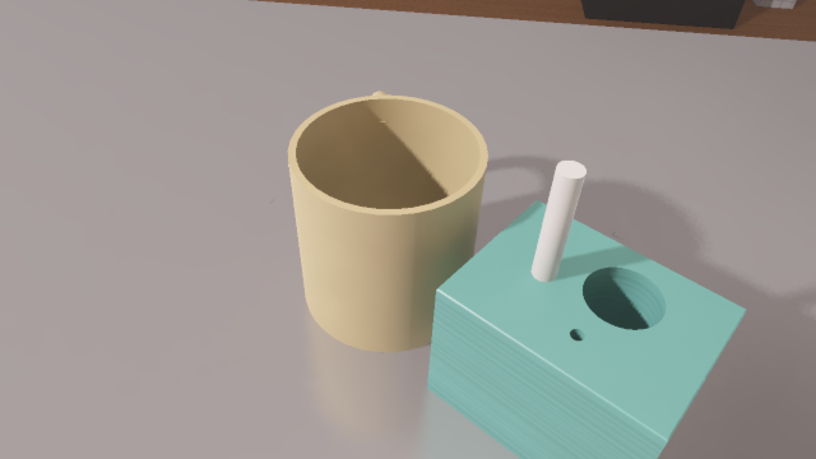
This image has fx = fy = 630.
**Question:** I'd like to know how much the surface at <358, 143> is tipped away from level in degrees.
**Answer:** 90 deg.

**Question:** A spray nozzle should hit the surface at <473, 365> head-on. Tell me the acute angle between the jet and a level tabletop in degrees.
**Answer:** 0 deg.

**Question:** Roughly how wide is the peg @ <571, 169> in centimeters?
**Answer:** 0.9 cm.

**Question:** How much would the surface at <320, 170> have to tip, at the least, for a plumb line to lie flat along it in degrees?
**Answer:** 0 deg.

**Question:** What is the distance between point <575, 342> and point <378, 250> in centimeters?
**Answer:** 7.7 cm.

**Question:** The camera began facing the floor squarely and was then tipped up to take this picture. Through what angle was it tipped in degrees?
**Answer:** 46 deg.

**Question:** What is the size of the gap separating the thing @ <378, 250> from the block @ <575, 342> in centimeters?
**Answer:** 1.2 cm.

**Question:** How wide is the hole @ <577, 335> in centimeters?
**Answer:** 0.5 cm.

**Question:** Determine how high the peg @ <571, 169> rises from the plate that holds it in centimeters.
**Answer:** 4.7 cm.

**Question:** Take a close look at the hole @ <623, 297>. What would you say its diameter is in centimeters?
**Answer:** 2.9 cm.

